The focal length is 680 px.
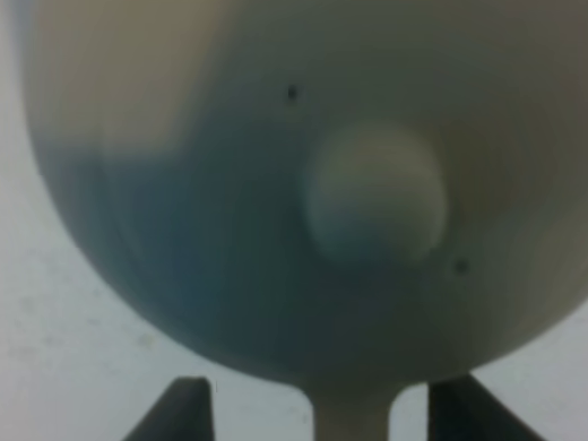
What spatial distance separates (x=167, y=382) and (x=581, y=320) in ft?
0.366

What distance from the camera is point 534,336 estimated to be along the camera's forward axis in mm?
172

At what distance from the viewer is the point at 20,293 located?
18.0 cm

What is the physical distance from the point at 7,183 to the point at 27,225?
0.012 meters

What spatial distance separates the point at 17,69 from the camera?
0.499 ft

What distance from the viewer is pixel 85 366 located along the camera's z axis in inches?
7.48

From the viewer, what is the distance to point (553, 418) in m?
0.190

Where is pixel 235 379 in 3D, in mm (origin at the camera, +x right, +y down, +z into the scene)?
(-16, 44, 188)

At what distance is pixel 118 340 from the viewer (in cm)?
18.5

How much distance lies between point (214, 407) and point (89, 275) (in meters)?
0.052

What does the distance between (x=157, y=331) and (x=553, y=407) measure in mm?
110

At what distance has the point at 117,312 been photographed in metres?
0.181

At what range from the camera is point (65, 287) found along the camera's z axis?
0.178m

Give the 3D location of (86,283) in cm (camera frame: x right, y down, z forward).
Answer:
(-5.4, 1.6, 17.7)

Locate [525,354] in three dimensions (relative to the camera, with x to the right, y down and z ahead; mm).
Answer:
(61, 35, 181)

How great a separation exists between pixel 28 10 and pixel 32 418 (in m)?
0.118

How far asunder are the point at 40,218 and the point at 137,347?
0.044m

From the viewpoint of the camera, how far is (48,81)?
151 mm
